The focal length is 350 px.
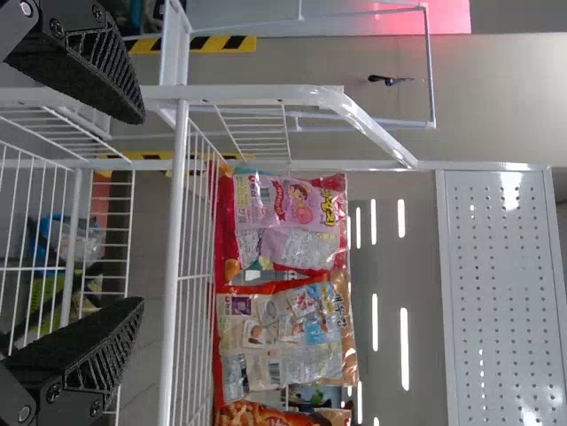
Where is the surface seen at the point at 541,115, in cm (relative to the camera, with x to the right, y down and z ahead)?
(117.2, -42.4, 155.9)

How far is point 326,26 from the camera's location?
168.1 centimetres

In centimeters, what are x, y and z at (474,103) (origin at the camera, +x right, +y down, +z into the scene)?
(88.7, -49.1, 159.8)

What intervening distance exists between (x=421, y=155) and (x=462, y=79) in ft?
1.416

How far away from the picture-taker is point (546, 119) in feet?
5.102

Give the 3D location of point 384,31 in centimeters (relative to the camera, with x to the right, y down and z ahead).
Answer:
(49.5, -86.3, 167.5)

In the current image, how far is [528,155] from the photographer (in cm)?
153.4

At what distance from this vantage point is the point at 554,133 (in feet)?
5.050

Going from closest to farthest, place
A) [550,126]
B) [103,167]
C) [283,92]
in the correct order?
[283,92] → [103,167] → [550,126]

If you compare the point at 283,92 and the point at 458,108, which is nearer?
the point at 283,92

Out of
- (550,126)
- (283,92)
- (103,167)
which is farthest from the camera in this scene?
(550,126)

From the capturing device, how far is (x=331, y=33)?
1.691m

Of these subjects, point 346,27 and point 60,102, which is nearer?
point 60,102

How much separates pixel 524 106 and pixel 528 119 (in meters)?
0.067

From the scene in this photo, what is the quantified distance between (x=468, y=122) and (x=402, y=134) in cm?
30.4

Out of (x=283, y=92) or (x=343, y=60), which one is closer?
(x=283, y=92)

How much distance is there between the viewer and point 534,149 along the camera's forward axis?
153.6cm

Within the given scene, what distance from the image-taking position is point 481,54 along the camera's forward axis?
1639mm

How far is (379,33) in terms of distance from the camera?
1680mm

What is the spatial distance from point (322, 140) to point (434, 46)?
0.724 metres

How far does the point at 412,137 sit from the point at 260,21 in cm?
90.5

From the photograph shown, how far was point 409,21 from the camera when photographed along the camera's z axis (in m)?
1.660

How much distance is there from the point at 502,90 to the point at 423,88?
357 millimetres
